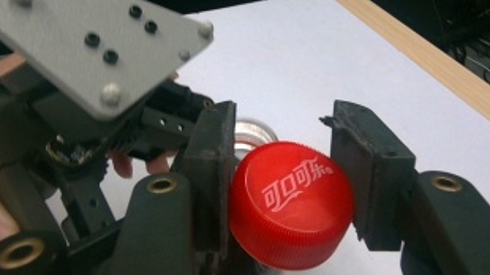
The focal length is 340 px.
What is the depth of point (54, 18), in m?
0.097
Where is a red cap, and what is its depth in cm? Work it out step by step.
Position in the image: (290, 196)
Opposite edges: (260, 262), (316, 151)
Apparent size = sqrt((316 - 260)^2 + (262 - 151)^2) = 124 px
True size ≈ 3.0 cm
Depth = focal length * true size / apparent size = 340 * 3.0 / 124 = 8.2 cm
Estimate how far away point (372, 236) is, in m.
0.079
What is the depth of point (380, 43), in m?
0.526
